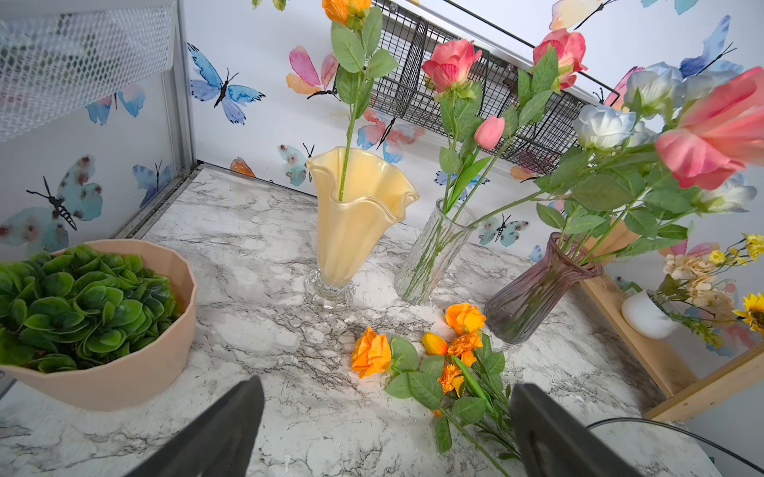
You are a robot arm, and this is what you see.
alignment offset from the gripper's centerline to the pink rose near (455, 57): Right 9.5 cm, then up 13.6 cm.
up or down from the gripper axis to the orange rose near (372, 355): Down.
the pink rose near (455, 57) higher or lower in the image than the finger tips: Higher.
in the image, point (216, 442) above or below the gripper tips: Below.
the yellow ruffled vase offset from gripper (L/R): Left 3.8 cm.
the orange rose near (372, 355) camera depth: 37.9 cm.
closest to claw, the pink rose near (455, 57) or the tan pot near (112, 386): The tan pot.
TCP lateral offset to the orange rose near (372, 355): Left 1.8 cm.
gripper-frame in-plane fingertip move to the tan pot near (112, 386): Left 23.9 cm, then down 12.2 cm.
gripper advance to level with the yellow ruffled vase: 23.8 cm.
